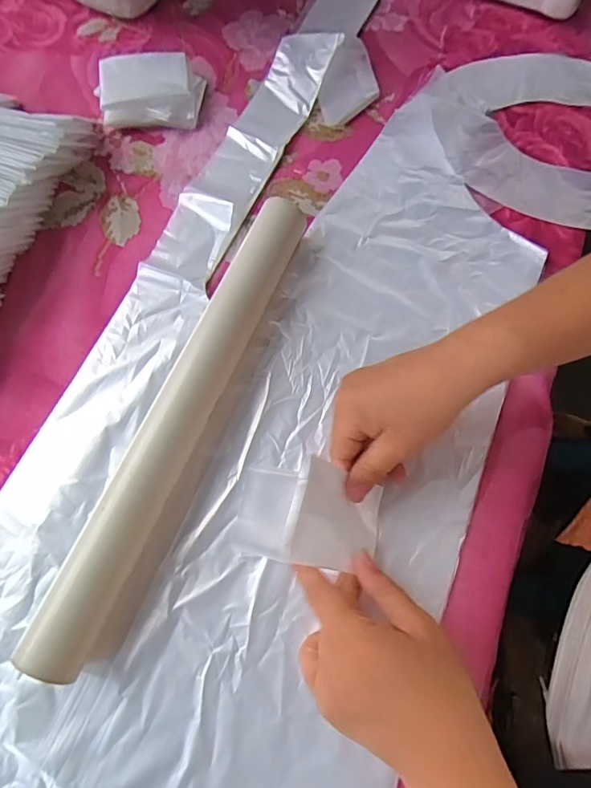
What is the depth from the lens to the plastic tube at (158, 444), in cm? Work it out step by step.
Edge pixels: (304, 218), (47, 683)
True size across the line of sight ≈ 36.9 cm
Size in the image = √((304 − 47)² + (683 − 218)²) = 531 px
Focal length ≈ 460 px
Distance = focal length × true size ÷ size in the image = 460 × 36.9 ÷ 531 = 32.0 cm
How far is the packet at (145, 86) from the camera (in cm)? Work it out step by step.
Edge pixels: (99, 90), (205, 90)
True size across the line of sight ≈ 10.0 cm
Size in the image = 205 − 99 = 106 px
Distance = focal length × true size ÷ size in the image = 460 × 10.0 ÷ 106 = 43.4 cm
